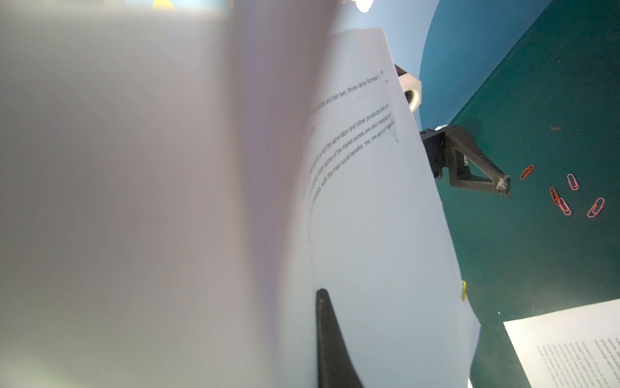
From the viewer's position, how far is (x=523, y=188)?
1.319 ft

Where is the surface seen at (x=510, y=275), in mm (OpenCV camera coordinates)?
(346, 153, 377)

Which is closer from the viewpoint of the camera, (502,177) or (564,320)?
(502,177)

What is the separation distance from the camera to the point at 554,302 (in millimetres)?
316

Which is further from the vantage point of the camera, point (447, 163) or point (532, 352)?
point (532, 352)

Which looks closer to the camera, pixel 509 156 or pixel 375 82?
pixel 375 82

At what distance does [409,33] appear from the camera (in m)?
0.569

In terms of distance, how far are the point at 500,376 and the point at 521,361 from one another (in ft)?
0.144

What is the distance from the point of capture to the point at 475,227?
46.4cm

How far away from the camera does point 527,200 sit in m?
0.390

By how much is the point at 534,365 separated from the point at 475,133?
439 mm

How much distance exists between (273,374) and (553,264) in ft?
1.544

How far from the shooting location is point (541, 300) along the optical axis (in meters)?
0.330

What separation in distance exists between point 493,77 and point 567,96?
19.4 centimetres

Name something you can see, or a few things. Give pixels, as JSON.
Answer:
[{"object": "yellow paperclip", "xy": [463, 290]}]

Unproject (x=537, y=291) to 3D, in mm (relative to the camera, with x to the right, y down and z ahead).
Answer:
(351, 161, 337)

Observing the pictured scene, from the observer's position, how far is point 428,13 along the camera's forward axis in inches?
21.31

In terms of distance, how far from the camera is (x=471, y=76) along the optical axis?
58.0cm
